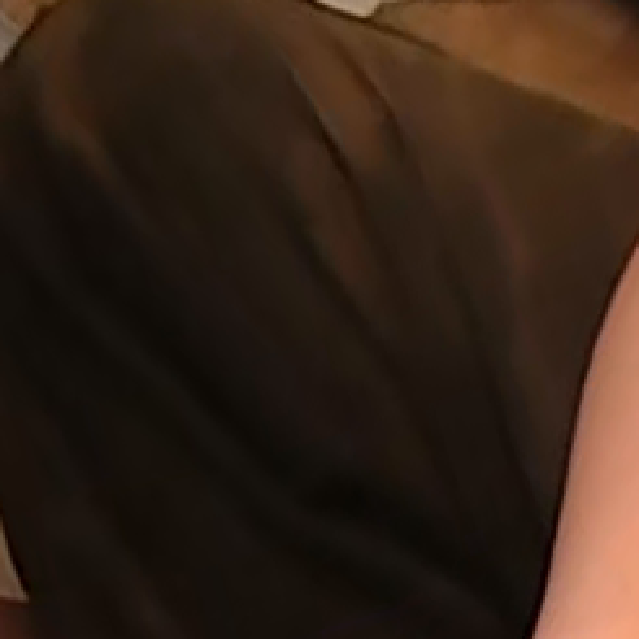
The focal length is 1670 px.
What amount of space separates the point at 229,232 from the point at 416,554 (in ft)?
0.325

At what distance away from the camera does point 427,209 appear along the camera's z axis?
1.542ft

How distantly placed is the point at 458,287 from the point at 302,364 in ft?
0.164

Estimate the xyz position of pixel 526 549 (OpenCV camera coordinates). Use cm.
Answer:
(5.6, 6.2, 44.5)

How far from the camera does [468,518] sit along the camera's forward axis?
17.56 inches

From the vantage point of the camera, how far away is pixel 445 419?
1.476ft

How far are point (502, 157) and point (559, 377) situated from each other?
73 mm

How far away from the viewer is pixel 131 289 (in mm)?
449

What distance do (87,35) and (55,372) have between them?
0.095 meters

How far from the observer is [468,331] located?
458mm

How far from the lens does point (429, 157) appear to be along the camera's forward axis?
1.578ft

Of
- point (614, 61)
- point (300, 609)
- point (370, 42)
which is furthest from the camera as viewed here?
point (614, 61)

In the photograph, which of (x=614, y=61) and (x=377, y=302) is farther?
(x=614, y=61)

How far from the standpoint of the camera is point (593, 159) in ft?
1.638

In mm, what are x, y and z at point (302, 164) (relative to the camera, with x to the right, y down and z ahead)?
(-4, -42, 461)

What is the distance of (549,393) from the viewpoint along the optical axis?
0.457m

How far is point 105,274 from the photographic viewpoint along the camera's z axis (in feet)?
1.478

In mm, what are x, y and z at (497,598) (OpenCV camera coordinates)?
(47, 75, 441)

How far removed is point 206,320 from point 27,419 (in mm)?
55

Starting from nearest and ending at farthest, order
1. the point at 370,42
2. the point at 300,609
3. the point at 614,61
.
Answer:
the point at 300,609 → the point at 370,42 → the point at 614,61

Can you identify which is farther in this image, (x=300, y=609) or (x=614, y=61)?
(x=614, y=61)

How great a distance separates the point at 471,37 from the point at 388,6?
4.4cm
